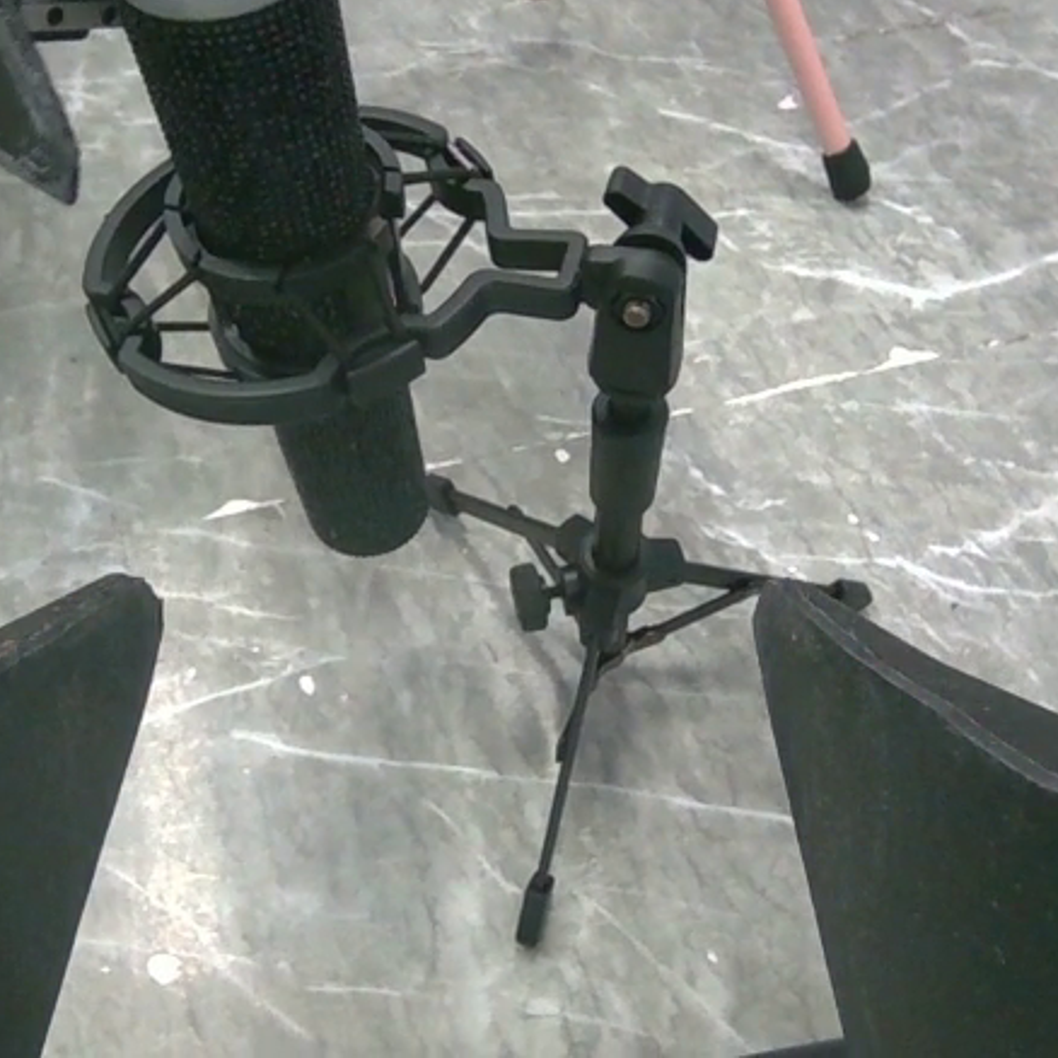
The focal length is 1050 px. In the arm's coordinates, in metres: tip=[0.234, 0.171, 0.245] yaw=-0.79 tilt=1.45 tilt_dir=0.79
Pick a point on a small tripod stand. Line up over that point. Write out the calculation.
Small tripod stand: pixel (607, 564)
Going straight down, the gripper lands at: (505, 924)
Offset right in the image ~ 0.035 m
Offset up in the image ~ 0.084 m
Image right, in the arm's axes = (cos(yaw), sin(yaw)) = (cos(-0.79), sin(-0.79)) = (0.704, -0.710)
Image up, in the arm's axes = (-sin(yaw), cos(yaw)) = (0.710, 0.704)
Move = offset right * image right + offset up * image up = 0.035 * (0.704, -0.710) + 0.084 * (0.710, 0.704) = (0.084, 0.034) m
New position = tip + move = (0.234, 0.171) + (0.084, 0.034) = (0.318, 0.205) m
Length of the move = sqrt(0.084**2 + 0.034**2) = 0.091 m
Lined up before the move (within 0.02 m)? 0.091 >= 0.02, so no
